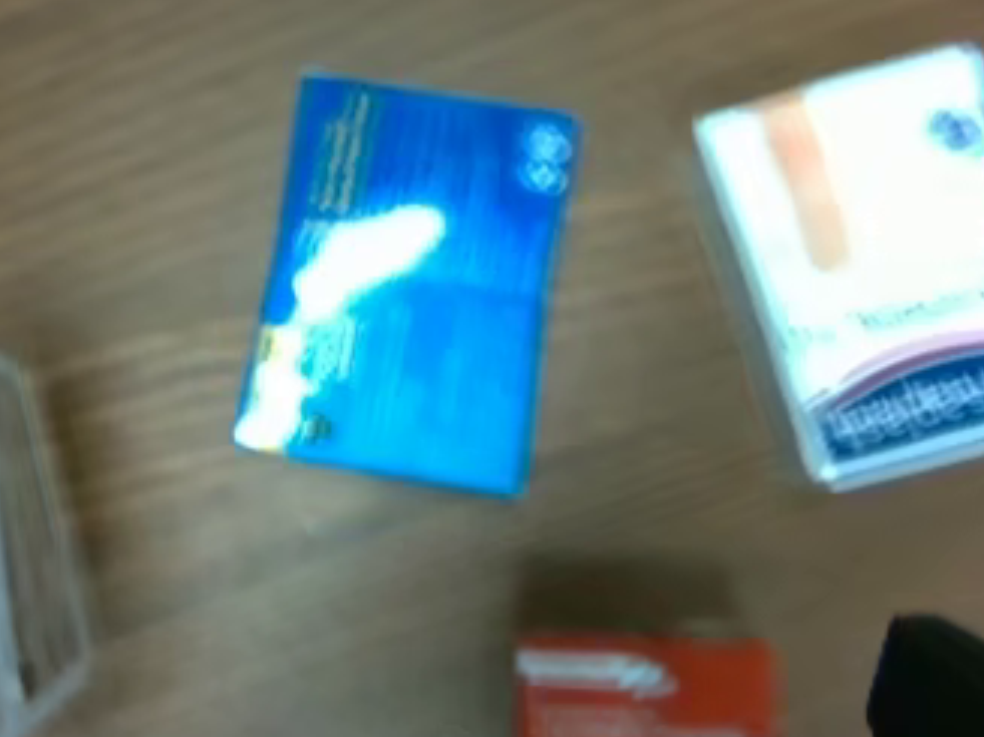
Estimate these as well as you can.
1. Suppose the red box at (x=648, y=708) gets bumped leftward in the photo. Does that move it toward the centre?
yes
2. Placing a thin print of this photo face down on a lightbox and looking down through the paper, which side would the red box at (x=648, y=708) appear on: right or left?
left
